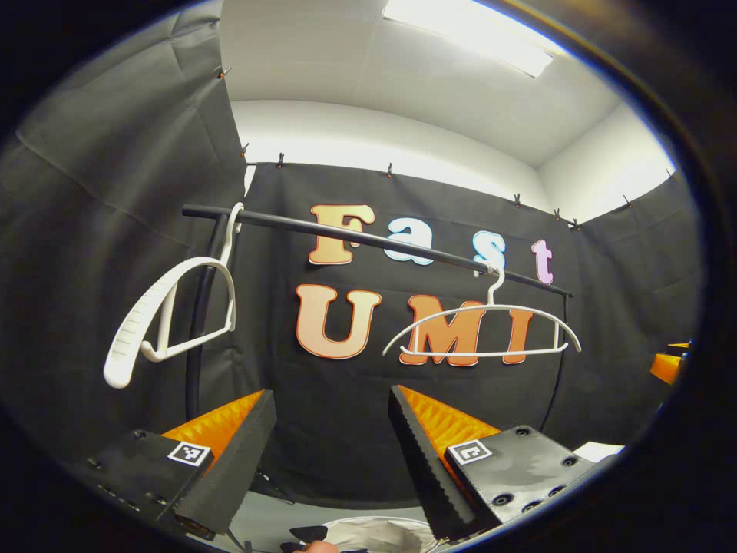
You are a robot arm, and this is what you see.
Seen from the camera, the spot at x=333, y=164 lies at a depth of 1139 mm.
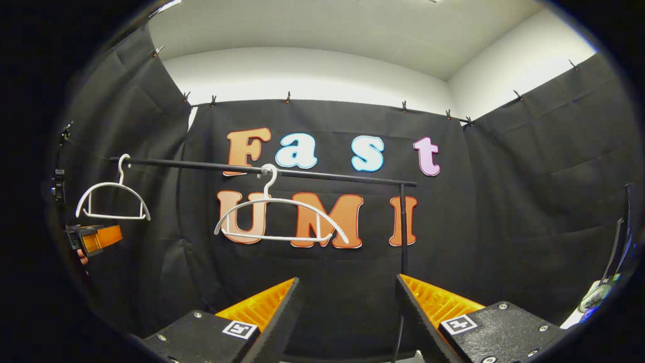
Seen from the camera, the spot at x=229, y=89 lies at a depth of 1616 mm.
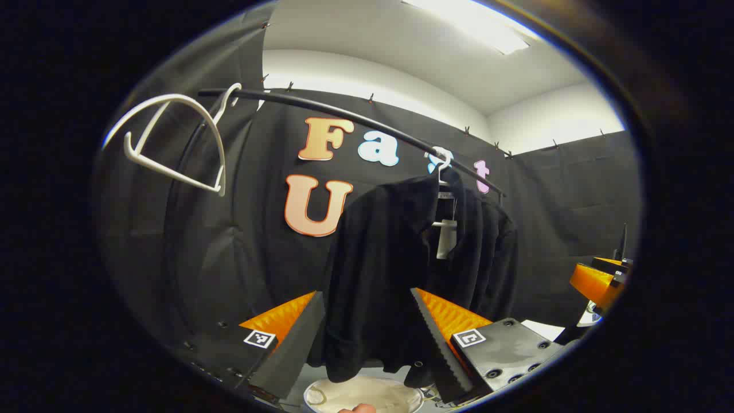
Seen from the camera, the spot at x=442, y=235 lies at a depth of 379 mm.
